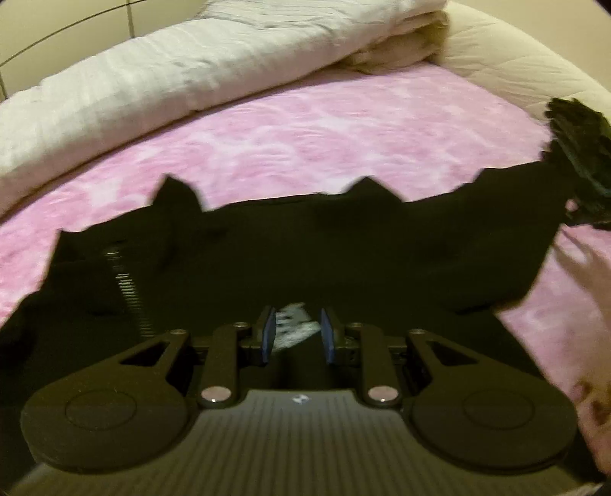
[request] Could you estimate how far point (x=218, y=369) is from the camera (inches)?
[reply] around 2.9 inches
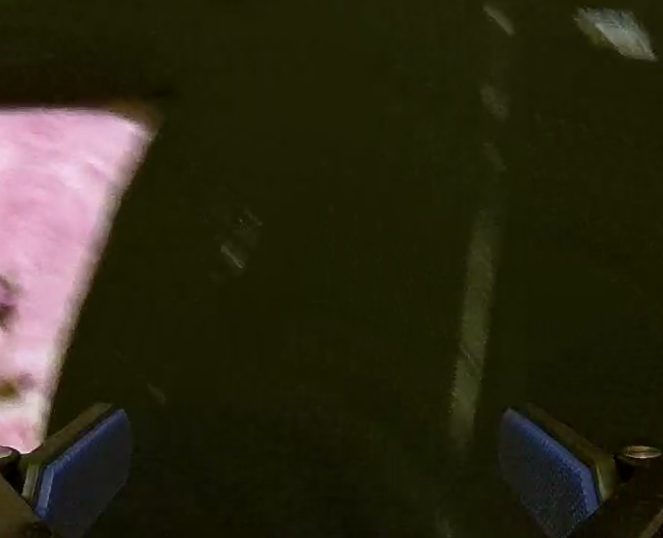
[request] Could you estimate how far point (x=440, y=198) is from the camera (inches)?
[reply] around 18.1 inches
